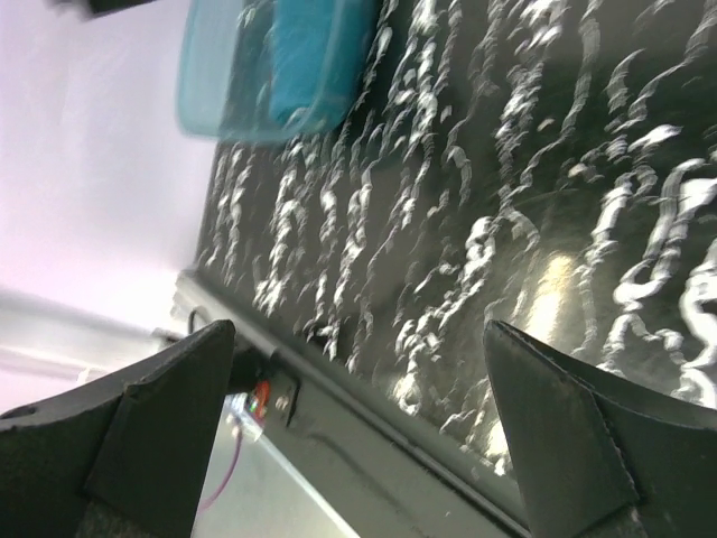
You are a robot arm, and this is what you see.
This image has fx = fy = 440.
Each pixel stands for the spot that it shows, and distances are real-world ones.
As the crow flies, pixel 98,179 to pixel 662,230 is 74.6 cm.
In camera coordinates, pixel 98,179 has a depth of 68.7 cm.
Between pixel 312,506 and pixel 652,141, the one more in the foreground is pixel 652,141.
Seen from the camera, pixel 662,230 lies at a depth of 29.6 cm.
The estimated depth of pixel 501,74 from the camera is 38.4 cm.
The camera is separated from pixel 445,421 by 41.1 cm.
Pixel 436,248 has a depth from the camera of 42.6 cm.
